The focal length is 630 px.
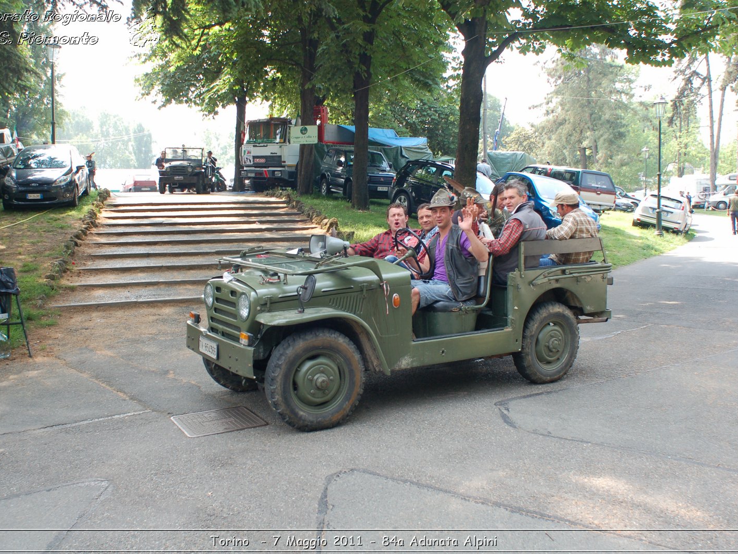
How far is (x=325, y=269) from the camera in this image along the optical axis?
5.13m

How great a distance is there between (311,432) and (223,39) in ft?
65.9

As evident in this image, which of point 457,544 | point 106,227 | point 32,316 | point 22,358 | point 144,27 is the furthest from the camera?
point 144,27

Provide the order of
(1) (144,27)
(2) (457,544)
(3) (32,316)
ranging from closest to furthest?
(2) (457,544)
(3) (32,316)
(1) (144,27)

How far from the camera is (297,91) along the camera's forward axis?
994 inches

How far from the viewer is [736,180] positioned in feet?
165

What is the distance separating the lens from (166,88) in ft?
90.1

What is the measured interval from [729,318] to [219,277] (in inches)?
324

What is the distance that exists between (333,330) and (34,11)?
12.5 metres

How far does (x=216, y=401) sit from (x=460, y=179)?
9946 mm

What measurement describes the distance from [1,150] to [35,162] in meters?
4.17

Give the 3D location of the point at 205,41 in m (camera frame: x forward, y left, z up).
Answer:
(23.47, 6.10, 8.77)

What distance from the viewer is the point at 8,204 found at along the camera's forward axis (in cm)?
1556

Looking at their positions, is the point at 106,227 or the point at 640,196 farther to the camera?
the point at 640,196

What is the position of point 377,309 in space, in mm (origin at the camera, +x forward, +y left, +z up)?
(5382, -70, -276)

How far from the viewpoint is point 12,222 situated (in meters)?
14.4

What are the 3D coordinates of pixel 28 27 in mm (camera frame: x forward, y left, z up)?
(28272, 15364, 11243)

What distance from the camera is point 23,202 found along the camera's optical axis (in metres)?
15.4

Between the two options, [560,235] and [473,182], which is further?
[473,182]

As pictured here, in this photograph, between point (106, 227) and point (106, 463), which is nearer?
point (106, 463)

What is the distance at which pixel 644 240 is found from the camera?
2116cm

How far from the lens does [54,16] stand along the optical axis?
11886 mm

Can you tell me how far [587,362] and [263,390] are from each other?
3.82m
